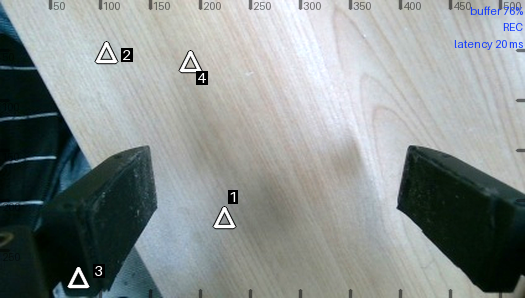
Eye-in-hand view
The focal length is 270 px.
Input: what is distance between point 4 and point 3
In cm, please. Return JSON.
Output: {"answer_cm": 8.9}
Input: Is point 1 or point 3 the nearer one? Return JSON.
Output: {"answer": "point 3"}
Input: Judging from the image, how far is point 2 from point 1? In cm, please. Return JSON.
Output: {"answer_cm": 9.0}
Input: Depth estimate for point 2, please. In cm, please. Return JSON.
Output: {"answer_cm": 11.7}
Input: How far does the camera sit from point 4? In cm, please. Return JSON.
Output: {"answer_cm": 11.7}
